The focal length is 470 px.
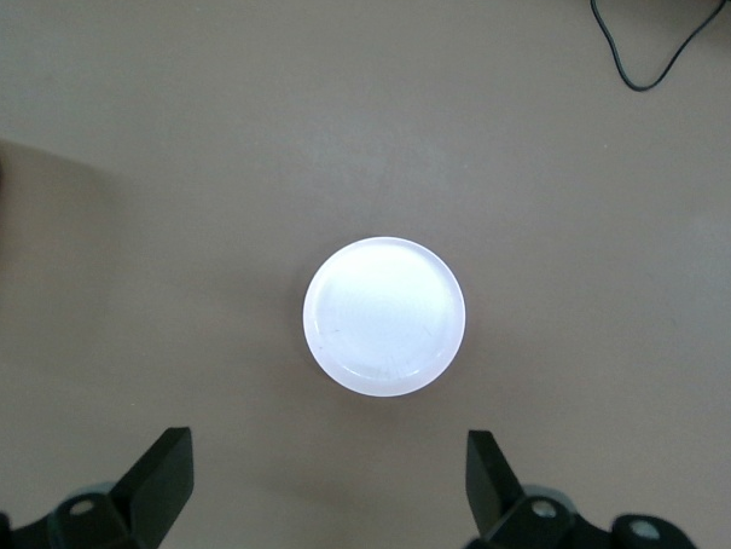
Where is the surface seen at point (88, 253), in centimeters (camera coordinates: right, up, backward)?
(-33.0, 2.5, -55.3)

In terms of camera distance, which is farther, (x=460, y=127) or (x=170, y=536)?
(x=170, y=536)

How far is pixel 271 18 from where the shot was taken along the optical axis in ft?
1.70

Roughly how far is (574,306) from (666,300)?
0.11m

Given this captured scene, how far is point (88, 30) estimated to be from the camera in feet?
1.72

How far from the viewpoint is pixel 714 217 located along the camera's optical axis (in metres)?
0.53

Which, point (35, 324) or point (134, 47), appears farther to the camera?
point (35, 324)

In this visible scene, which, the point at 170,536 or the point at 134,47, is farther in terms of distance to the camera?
the point at 170,536

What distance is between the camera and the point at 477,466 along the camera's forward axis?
0.435 feet

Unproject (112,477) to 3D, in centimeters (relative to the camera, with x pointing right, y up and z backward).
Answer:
(-31.7, -25.4, -58.4)

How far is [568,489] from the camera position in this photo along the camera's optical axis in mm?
570

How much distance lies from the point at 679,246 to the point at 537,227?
0.546ft

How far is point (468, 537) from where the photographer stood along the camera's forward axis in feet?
1.91

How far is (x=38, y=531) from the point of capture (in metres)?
0.10

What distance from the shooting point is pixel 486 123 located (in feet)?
1.72

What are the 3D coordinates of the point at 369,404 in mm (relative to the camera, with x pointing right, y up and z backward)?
(4, -157, -565)

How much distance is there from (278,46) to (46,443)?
1.835 feet

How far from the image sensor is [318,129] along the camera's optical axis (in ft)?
1.74

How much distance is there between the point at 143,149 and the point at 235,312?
217mm

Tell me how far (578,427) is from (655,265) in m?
0.21

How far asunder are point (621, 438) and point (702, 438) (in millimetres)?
96
